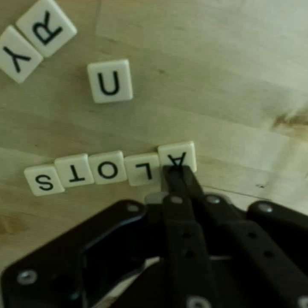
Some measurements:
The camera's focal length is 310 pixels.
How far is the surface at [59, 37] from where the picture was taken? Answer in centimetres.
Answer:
13.1 cm
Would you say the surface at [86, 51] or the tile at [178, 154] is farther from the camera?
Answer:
the tile at [178, 154]
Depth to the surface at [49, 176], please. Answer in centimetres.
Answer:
17.5 cm
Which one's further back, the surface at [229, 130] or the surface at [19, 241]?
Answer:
the surface at [19, 241]
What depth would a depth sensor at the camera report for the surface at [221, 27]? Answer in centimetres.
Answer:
13.8 cm
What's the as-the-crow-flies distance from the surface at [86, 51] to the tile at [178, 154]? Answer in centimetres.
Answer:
7.1 cm
